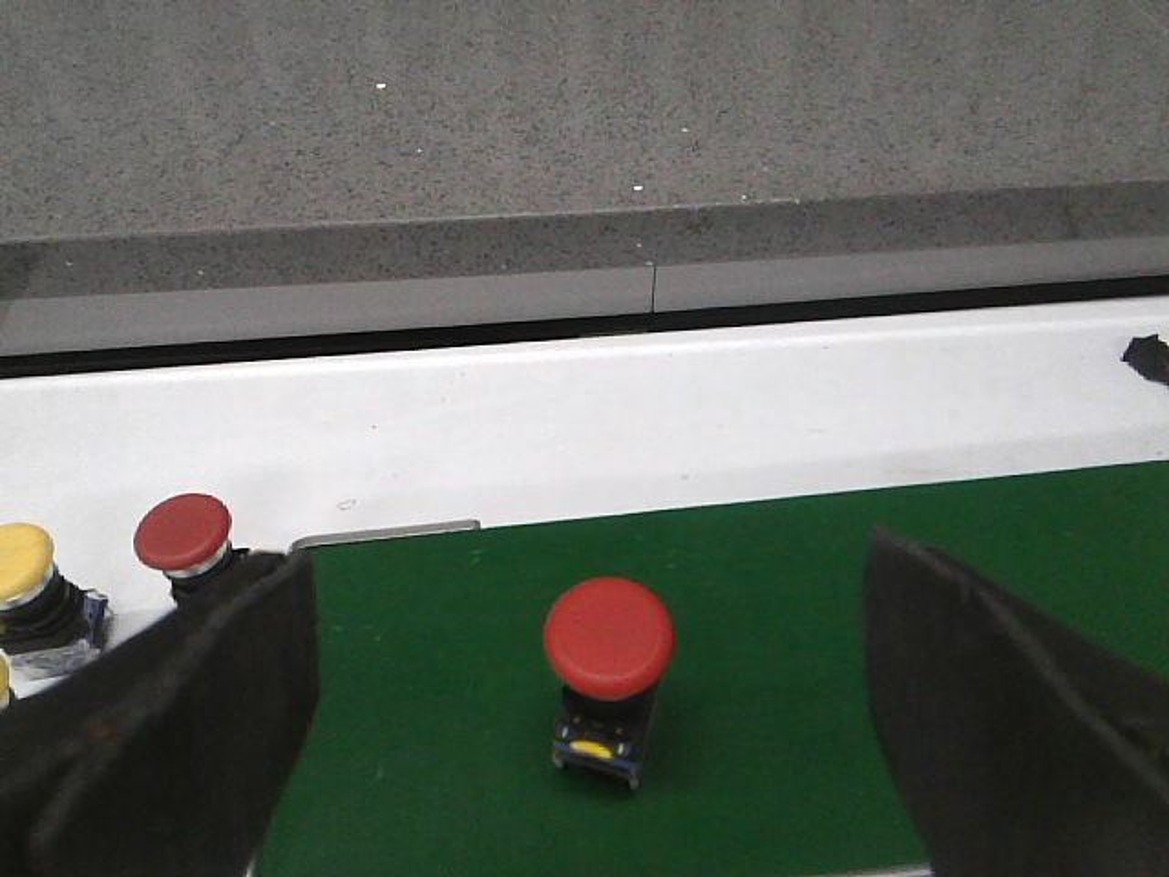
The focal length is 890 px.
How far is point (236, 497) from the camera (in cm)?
47.5
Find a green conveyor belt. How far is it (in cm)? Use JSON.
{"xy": [428, 775], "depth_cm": 30.6}
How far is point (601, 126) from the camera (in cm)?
54.7
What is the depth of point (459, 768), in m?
0.308
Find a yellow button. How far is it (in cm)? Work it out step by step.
Pixel: (26, 547)
Opposite edges: (26, 523), (26, 591)
Size in pixels = 591 - 523 = 68 px
Actual size: about 2.9 cm
Depth = focal length * actual size / size in pixels = 890 * 2.9 / 68 = 38.0 cm
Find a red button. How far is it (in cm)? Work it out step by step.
Pixel: (607, 629)
Opposite edges: (545, 638), (673, 638)
Size in pixels = 673 - 545 = 128 px
Actual size: about 3.8 cm
Depth = focal length * actual size / size in pixels = 890 * 3.8 / 128 = 26.4 cm
